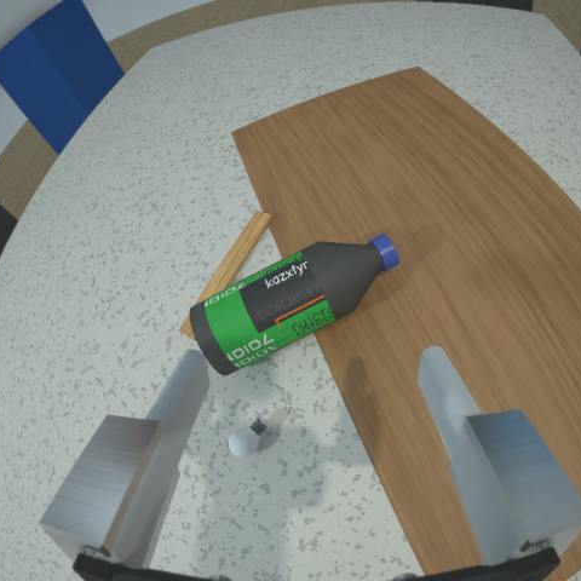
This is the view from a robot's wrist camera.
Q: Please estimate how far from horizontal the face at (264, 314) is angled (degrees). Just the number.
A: 31
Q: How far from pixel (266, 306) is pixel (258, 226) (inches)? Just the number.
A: 5.5
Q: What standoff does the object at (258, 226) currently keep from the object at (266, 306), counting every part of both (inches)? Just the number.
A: 0.6
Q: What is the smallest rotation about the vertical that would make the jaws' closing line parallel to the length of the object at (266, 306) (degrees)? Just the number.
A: 24
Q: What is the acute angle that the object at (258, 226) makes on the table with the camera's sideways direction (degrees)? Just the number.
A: 60
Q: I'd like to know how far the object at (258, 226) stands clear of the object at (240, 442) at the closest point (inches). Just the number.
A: 4.0
